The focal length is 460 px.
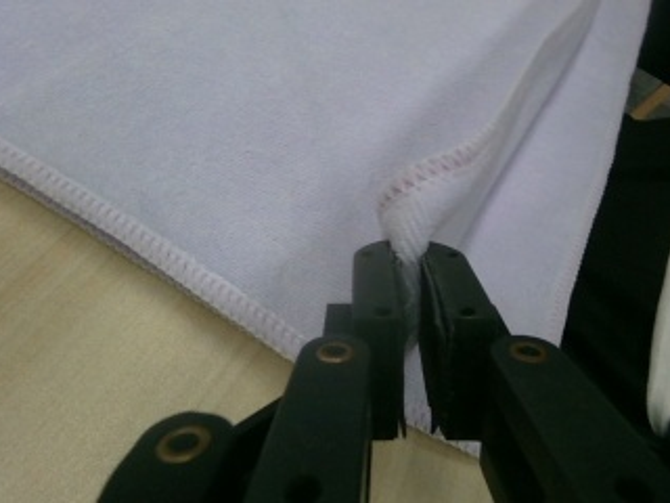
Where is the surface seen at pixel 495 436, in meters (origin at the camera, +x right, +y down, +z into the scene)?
(0.025, 0.029, 0.069)

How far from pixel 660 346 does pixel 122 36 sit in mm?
278

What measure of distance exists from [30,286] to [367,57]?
0.151m

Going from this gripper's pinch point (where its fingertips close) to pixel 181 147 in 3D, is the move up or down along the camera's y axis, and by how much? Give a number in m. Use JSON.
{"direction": "up", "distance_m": 0.043}

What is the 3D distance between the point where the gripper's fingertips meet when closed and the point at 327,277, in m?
0.037

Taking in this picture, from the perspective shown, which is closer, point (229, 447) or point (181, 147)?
point (229, 447)

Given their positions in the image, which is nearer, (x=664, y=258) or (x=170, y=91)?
(x=170, y=91)

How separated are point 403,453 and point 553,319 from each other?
0.246 ft

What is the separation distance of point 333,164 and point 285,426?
12.5 centimetres

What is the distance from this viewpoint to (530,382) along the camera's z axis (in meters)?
0.060

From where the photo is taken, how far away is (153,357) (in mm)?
138

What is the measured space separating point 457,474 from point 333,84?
0.150 m

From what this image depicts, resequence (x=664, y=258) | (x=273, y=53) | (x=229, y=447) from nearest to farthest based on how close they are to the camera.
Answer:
(x=229, y=447), (x=273, y=53), (x=664, y=258)

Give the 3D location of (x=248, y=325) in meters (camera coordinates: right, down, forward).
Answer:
(-0.022, 0.019, 0.119)

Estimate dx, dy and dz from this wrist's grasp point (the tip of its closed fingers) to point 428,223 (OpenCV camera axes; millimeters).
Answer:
(8, -15, 7)

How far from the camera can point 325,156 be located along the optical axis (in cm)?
17.0

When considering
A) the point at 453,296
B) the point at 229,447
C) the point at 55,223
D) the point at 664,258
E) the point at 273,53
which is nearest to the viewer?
the point at 229,447

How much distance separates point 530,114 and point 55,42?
189mm

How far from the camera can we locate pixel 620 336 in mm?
229

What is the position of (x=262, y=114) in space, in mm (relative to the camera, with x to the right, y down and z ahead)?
(-27, -52, 173)

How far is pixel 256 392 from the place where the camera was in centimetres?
12.8

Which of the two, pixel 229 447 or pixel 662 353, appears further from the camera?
pixel 662 353

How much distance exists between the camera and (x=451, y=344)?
0.247 ft

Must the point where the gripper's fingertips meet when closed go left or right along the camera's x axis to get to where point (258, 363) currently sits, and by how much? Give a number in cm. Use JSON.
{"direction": "left", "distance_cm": 3.8}

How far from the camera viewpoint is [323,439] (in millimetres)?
53

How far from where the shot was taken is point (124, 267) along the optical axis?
137 mm

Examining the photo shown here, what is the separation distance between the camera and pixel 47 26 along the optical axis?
0.170 metres
